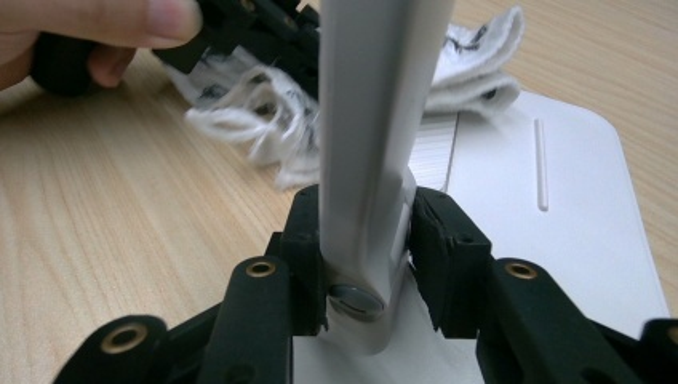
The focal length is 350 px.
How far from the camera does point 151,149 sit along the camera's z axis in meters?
0.16

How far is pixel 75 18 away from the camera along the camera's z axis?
110 millimetres

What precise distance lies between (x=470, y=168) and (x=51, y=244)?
0.17 metres

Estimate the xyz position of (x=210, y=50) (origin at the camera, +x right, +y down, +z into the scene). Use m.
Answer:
(-0.058, -0.064, 0.156)

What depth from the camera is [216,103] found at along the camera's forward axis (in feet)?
0.54

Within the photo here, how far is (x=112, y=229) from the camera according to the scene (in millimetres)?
131

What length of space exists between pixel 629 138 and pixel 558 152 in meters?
0.06

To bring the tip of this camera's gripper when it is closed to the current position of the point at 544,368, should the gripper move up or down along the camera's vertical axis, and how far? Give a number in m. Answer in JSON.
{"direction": "down", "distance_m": 0.017}

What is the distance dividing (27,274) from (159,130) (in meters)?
0.08

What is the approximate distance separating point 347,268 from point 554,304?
35 millimetres

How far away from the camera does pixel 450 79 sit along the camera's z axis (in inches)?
6.24

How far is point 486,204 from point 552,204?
24 millimetres

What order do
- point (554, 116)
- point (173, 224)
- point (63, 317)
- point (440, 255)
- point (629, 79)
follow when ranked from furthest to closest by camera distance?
point (629, 79) > point (554, 116) > point (173, 224) > point (63, 317) > point (440, 255)

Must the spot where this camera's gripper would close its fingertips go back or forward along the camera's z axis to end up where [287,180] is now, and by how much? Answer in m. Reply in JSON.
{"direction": "forward", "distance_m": 0.038}

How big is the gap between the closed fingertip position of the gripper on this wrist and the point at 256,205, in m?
0.05

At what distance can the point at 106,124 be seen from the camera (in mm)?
166

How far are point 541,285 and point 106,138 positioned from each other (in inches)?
7.07

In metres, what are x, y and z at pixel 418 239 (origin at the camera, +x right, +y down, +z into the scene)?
(0.020, 0.012, 0.089)

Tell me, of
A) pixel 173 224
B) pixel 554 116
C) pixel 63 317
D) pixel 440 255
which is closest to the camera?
pixel 440 255

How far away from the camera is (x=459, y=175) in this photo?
15.7 cm

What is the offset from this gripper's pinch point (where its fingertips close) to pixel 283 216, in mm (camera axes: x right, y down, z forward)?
(-31, 4, 27)

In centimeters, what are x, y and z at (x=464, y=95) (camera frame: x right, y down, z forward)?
(6.0, -4.6, 16.5)

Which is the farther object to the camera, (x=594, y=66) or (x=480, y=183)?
(x=594, y=66)

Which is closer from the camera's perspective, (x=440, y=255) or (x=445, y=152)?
(x=440, y=255)

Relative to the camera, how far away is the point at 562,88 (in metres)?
0.21

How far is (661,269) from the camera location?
5.31 inches

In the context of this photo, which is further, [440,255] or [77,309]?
[77,309]
